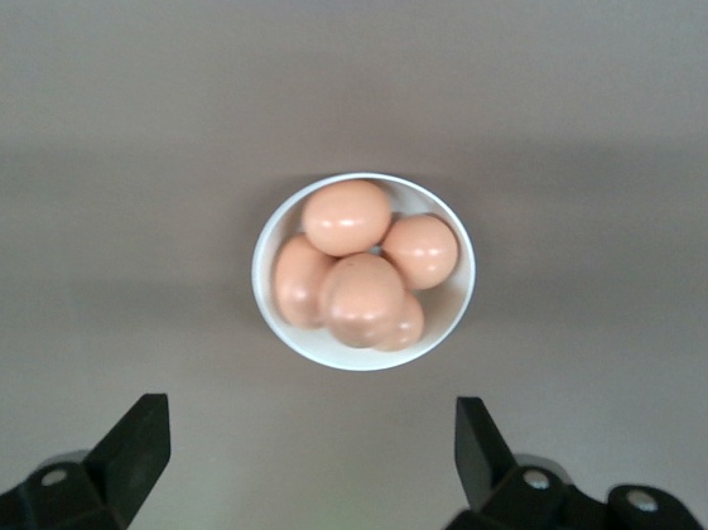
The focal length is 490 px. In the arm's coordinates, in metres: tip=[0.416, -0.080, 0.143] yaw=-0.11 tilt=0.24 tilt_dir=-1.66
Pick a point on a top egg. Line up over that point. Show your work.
Top egg: pixel (347, 217)
Spot straight below the gripper: (323, 292)
Gap right in the image: about 0.013 m
Gap up in the image: about 0.033 m
Image right, in the arm's axes = (cos(yaw), sin(yaw)) = (cos(-0.11), sin(-0.11)) = (0.994, -0.110)
Image up, in the arm's axes = (-sin(yaw), cos(yaw)) = (0.110, 0.994)
Move = gap right * image right + gap up * image up = 0.013 * (0.994, -0.110) + 0.033 * (0.110, 0.994) = (0.017, 0.031) m
Target = tip + move = (0.416, -0.080) + (0.017, 0.031) = (0.433, -0.049) m
Length of the move = sqrt(0.017^2 + 0.031^2) = 0.035 m
Lined up already (within 0.02 m)? 0.035 >= 0.02, so no
